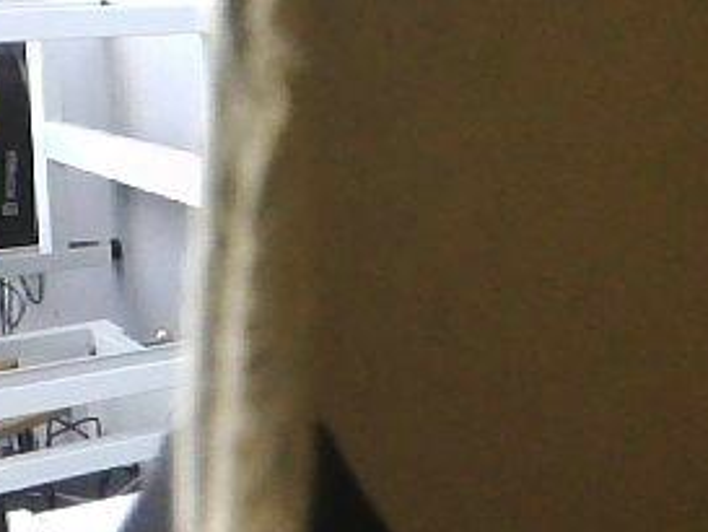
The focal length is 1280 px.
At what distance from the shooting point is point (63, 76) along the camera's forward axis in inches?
138.27

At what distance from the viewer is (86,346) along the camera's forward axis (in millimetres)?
3457

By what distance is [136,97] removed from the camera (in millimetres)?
3138

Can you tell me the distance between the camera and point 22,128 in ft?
11.880
